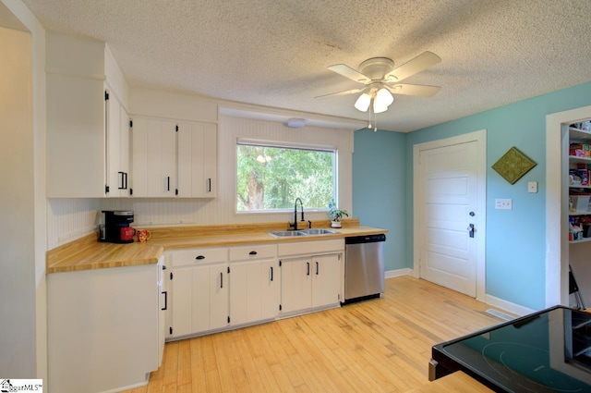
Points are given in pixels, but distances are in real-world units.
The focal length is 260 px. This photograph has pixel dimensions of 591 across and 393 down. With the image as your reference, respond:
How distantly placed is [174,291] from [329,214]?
7.07ft

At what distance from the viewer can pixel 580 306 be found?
2945mm

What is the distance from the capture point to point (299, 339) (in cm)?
236

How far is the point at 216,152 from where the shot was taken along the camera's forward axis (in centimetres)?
275

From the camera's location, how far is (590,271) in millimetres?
3127

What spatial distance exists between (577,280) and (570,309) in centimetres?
281

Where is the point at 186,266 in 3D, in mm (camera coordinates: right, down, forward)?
(-979, 634, 2311)

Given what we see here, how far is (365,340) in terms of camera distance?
235cm

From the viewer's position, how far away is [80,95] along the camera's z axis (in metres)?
1.73

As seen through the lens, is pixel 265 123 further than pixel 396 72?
Yes

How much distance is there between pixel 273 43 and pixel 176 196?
67.2 inches

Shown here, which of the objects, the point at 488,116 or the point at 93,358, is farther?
the point at 488,116

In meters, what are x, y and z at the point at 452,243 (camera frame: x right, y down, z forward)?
(2.19, 0.66, 3.57)

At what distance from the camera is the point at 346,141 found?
3793mm

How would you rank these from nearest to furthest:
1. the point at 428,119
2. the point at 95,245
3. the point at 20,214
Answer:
1. the point at 20,214
2. the point at 95,245
3. the point at 428,119

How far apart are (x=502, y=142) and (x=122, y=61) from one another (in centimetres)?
392

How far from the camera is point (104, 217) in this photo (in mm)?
2449

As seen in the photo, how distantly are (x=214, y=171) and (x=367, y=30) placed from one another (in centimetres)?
192

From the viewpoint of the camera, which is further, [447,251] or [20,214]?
[447,251]

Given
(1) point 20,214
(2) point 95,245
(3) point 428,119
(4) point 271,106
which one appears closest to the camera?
(1) point 20,214

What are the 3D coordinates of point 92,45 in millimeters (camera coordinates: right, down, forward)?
(-1384, -1028, 1748)

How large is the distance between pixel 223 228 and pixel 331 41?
86.0 inches

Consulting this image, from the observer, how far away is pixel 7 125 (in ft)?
4.76
